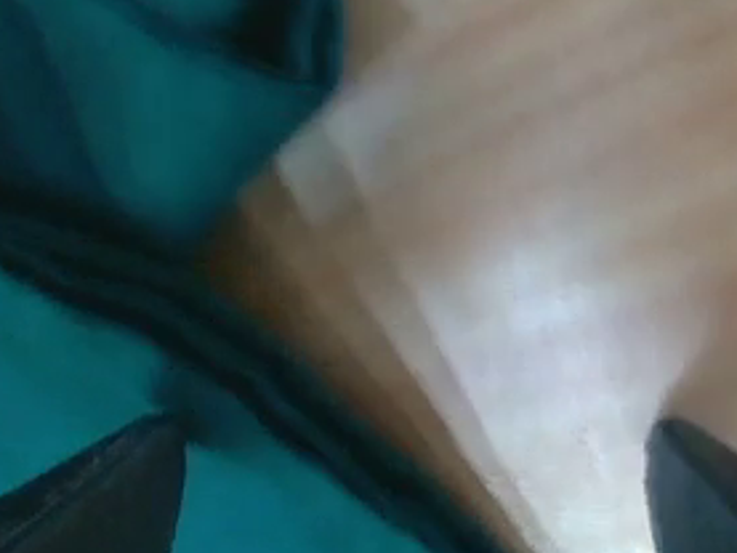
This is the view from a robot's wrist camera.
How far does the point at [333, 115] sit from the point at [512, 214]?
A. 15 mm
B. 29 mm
B
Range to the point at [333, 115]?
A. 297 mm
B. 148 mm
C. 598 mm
B
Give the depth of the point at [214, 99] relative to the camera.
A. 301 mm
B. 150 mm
B
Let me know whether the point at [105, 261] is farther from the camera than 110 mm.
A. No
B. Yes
B
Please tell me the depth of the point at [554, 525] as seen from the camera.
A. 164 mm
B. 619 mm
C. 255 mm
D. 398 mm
A
